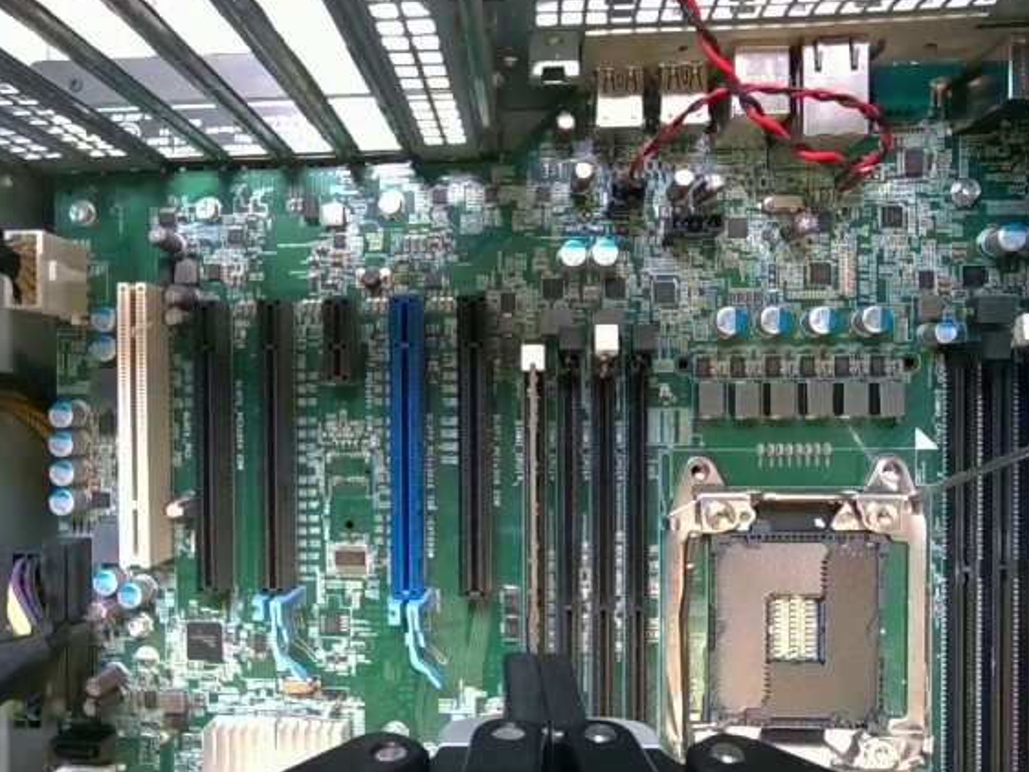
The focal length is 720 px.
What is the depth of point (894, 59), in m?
0.197
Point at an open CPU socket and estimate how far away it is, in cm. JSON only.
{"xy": [795, 628], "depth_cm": 21.6}
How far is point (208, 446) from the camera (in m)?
0.223
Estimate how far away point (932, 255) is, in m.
0.213
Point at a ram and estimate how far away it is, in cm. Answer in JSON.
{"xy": [532, 508], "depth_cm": 21.7}
